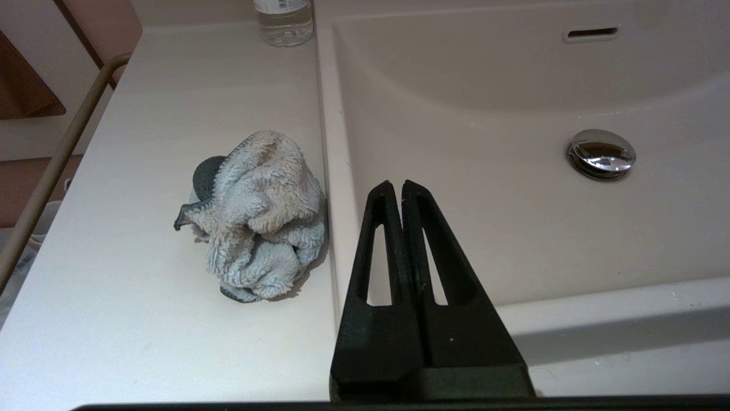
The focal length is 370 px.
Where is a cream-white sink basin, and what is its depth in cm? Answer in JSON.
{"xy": [512, 113], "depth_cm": 42.0}
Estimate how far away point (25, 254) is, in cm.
30.1
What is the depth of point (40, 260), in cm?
27.4
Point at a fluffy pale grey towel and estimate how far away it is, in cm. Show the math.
Position in the image: (259, 213)
Edges: (218, 162), (300, 275)
Apparent span = √((300 − 218)² + (275 − 162)²) = 140 px
Actual span ≈ 8.7 cm
Depth = focal length × actual span ÷ apparent span = 370 × 8.7 ÷ 140 = 23.0 cm
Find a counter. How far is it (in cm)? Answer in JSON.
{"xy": [170, 113], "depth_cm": 39.9}
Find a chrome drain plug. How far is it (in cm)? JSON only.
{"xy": [601, 153], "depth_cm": 35.9}
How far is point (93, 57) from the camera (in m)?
0.61
